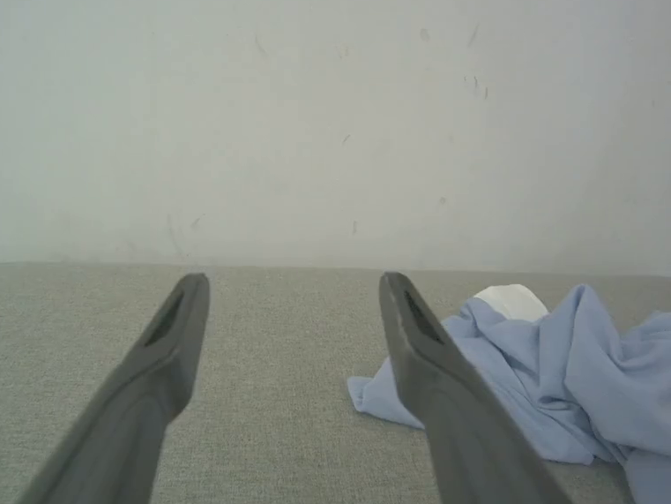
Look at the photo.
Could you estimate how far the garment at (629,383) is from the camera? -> 23.8 cm
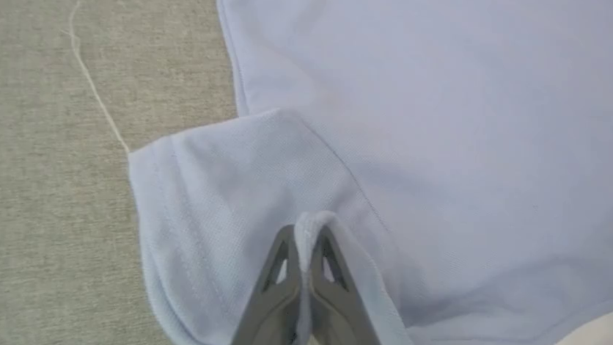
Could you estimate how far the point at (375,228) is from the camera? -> 16.0 cm
